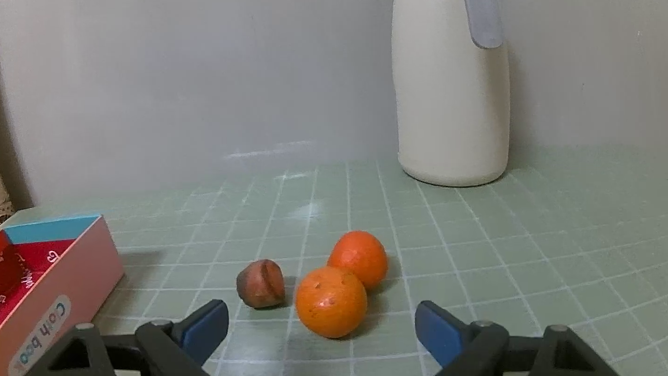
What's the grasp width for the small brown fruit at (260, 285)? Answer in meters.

Around 0.030 meters, I'd say.

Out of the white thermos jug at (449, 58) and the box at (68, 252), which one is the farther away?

That would be the white thermos jug.

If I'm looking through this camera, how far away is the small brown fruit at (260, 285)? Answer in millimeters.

It's about 202 millimeters away.

